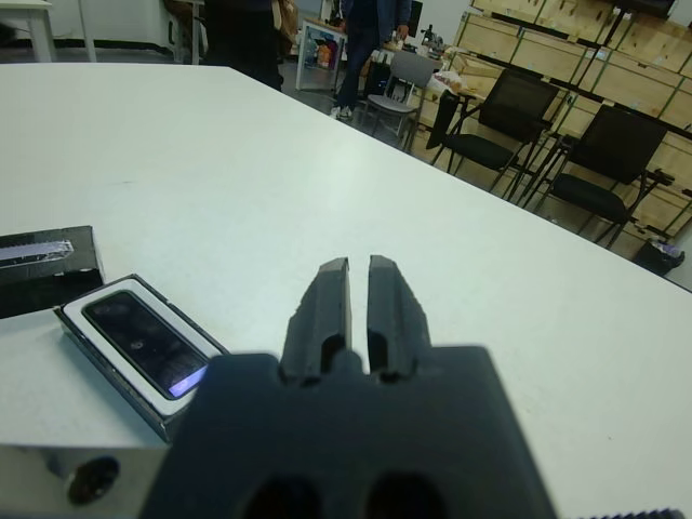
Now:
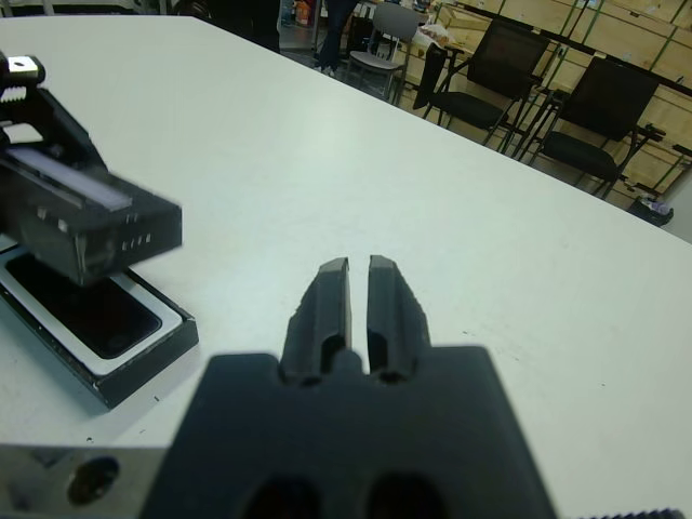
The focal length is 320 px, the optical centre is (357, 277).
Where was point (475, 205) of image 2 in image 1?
[486, 256]
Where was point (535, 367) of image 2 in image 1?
[544, 419]
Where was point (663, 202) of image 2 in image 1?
[674, 245]
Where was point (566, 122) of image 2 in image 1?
[575, 165]
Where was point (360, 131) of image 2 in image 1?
[380, 181]
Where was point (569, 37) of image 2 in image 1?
[578, 85]
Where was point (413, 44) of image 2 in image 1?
[427, 89]
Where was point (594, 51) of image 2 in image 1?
[602, 99]
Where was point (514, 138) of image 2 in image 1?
[524, 179]
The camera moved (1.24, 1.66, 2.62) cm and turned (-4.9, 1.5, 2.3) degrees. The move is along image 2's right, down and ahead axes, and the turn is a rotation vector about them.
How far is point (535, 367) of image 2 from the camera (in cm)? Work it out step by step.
Same point in image 1: (544, 419)
Lens distortion: small
Without the rotation = (544, 419) rotated by (4.9, -1.5, -2.3) degrees = (532, 379)
Shift in y = 379 - 367 = 12 px
Pixels from centre = 379 - 277 = 102 px
Depth = (focal length × move down - pixels from centre × move ahead) / shift = (320 × 1.66 - 102 × 2.62) / 12 = (531.2 - 267.24) / 12 = 263.96 / 12 = 22.0 cm
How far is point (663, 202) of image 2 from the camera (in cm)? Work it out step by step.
Same point in image 1: (674, 245)
Lens distortion: small
Without the rotation = (674, 245) rotated by (4.9, -1.5, -2.3) degrees = (660, 206)
Shift in y = 206 - 202 = 4 px, too small to triangulate
Estimated depth ≈ 179.2 cm
